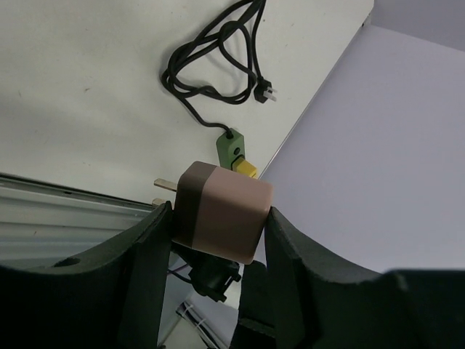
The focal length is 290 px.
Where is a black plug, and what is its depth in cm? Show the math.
Pixel: (264, 91)
Endpoints: (263, 78), (265, 101)
Apparent size = √((265 − 263)² + (101 − 78)²) = 23 px
Real size ≈ 4.4 cm
Distance = focal length × real size ÷ apparent size = 290 × 4.4 ÷ 23 = 55.5 cm
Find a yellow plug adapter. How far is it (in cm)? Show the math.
Pixel: (241, 166)
Endpoints: (233, 162), (257, 171)
Apparent size = √((257 − 233)² + (171 − 162)²) = 26 px
Real size ≈ 4.9 cm
Distance = focal length × real size ÷ apparent size = 290 × 4.9 ÷ 26 = 54.7 cm
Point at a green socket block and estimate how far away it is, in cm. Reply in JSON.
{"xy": [231, 148], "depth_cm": 52.1}
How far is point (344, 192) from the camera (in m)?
0.767
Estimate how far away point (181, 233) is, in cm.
14.4
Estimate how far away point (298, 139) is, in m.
0.850
